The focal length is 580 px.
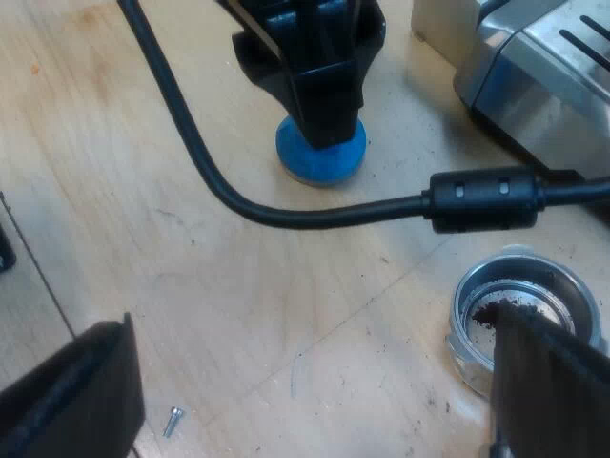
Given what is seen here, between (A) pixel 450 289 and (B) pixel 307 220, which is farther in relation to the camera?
(A) pixel 450 289

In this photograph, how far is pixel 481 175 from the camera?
175 millimetres

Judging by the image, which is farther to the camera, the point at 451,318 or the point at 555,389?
the point at 451,318

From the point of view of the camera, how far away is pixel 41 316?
0.294 metres

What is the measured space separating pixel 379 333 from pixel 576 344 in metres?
0.193

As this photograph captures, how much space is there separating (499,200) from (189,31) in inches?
11.07

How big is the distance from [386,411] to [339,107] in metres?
0.136

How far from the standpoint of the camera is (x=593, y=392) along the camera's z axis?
77 mm

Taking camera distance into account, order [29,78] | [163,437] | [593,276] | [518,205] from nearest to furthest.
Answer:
[518,205] → [163,437] → [593,276] → [29,78]

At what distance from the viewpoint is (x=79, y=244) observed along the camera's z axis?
12.31 inches

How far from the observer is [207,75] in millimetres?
364

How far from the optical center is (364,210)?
0.192 m

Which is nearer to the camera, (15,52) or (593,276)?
(593,276)

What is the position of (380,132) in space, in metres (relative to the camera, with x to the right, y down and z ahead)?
(0.039, -0.062, 0.336)

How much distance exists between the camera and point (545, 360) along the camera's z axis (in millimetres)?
91

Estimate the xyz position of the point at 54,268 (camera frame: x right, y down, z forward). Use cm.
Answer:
(-13.5, 1.5, 30.7)

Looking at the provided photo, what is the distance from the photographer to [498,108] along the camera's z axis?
0.307 meters

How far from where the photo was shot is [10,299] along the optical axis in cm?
30.0

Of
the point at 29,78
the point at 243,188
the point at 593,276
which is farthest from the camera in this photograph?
the point at 29,78

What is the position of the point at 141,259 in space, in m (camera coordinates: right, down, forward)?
(-0.090, 0.010, 0.306)

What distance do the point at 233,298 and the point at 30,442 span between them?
226 mm

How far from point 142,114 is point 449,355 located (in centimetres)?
22.5

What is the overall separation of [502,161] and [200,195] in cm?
16.8
